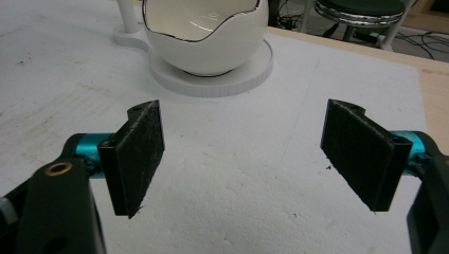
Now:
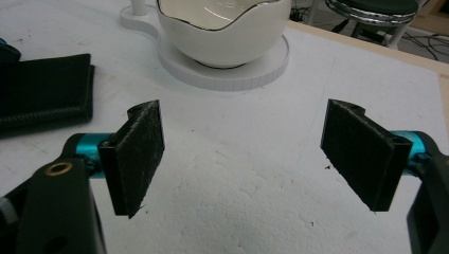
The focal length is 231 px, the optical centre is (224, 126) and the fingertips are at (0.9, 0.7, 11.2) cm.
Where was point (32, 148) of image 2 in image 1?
[32, 160]
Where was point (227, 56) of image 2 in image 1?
[211, 64]
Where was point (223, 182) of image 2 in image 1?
[211, 181]
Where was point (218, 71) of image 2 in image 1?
[205, 79]
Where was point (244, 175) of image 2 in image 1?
[230, 173]
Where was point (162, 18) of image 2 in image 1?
[149, 34]
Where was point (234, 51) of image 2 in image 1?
[217, 59]
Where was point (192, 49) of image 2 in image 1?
[178, 60]
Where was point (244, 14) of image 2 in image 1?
[222, 24]
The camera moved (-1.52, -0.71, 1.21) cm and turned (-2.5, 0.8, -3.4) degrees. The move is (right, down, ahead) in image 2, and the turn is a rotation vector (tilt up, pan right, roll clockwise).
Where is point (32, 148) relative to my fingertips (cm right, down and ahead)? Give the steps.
Match in image 1: (32, 160)
Lens distortion: small
Corrected for the turn = (32, 160) rotated by (2.5, -0.8, 3.4) degrees = (26, 139)
Shift in y = 139 − 148 = -9 px, too small to triangulate
Depth ≈ 18.6 cm
Right of the camera ≈ -15.7 cm
Down from the camera ≈ 1.8 cm
Offset = (right, down, depth) − fingertips = (-15.7, 1.8, 18.6) − (0.9, 0.7, 11.2) = (-16.6, 1.1, 7.4) cm
Between the fingers? no
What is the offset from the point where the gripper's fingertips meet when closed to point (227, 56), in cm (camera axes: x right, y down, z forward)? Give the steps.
Match in image 1: (211, 64)
Lens distortion: small
Corrected for the turn = (211, 64) rotated by (2.5, -0.8, 3.4) degrees = (212, 52)
Shift in x = 212 − 227 = -15 px
Pixels from centre = 212 − 224 = -12 px
Depth = (focal length × move right − pixels from centre × move ahead) / shift = (231 × (-1.52) − (-12) × 1.21) / (-15) = (-351.12 − (-14.52)) / (-15) = -336.6 / (-15) = 22.4 cm
Right of the camera = (x − centre x) × depth / focal length = (227 − 224) × 22.4 / 231 = 0.3 cm
Down from the camera = (y − centre y) × depth / focal length = (56 − 126) × 22.4 / 231 = -6.8 cm
Offset = (right, down, depth) − fingertips = (0.3, -6.8, 22.4) − (0.9, 0.7, 11.2) = (-0.6, -7.5, 11.2) cm
Between the fingers? no
